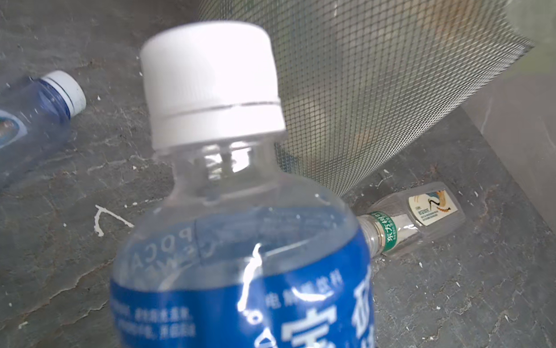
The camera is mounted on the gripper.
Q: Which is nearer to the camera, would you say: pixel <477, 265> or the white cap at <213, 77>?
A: white cap at <213, 77>
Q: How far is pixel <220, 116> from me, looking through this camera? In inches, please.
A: 2.5
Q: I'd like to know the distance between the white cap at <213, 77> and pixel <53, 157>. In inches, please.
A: 9.5
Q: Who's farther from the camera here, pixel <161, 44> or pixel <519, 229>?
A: pixel <519, 229>
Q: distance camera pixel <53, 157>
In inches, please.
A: 9.2
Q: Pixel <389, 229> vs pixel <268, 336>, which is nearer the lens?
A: pixel <268, 336>
